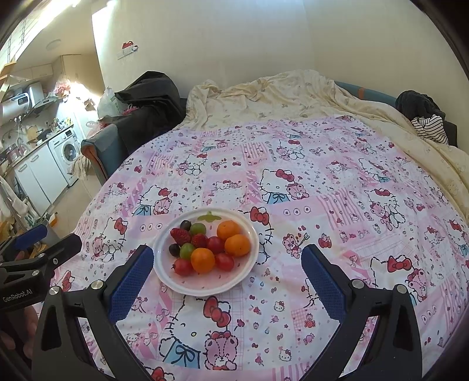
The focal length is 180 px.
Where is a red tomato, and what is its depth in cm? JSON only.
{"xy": [223, 261], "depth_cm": 29.0}
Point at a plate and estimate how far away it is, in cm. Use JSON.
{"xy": [215, 282], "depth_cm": 27.7}
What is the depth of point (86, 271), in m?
0.269
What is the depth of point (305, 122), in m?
0.793
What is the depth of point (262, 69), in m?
1.288
